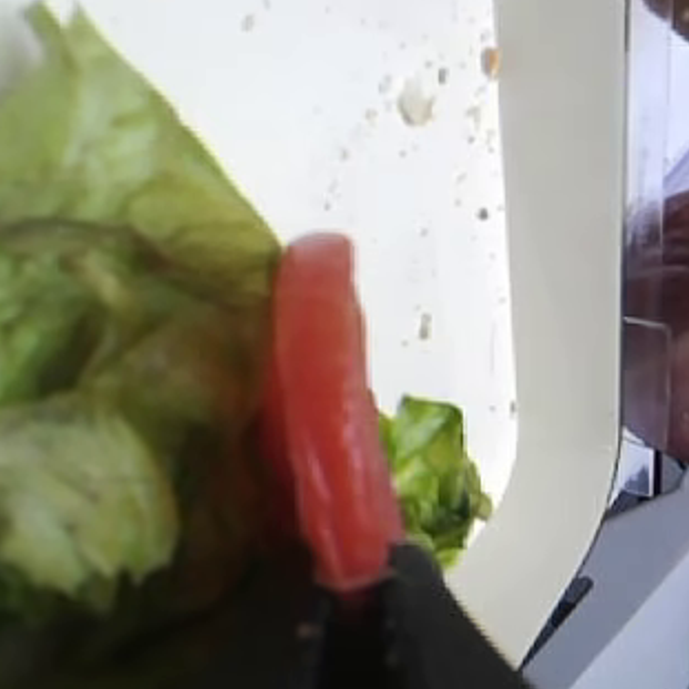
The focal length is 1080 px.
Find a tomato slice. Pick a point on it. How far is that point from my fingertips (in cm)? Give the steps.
Where the fingertips would meet: pixel (354, 621), depth ≈ 12.1 cm
Tomato slice: pixel (322, 413), depth ≈ 10.8 cm
Forward = object depth − fingertip depth = 10.8 − 12.1 = -1.3 cm
Right of the fingertips ≈ -0.3 cm
Down from the fingertips ≈ -2.4 cm
Total distance = √(forward² + right² + down²) = √((-1.3)² + (-0.3)² + (-2.4)²) = 2.7 cm
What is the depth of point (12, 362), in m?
0.108
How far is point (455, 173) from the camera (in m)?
0.218
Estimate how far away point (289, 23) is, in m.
0.164
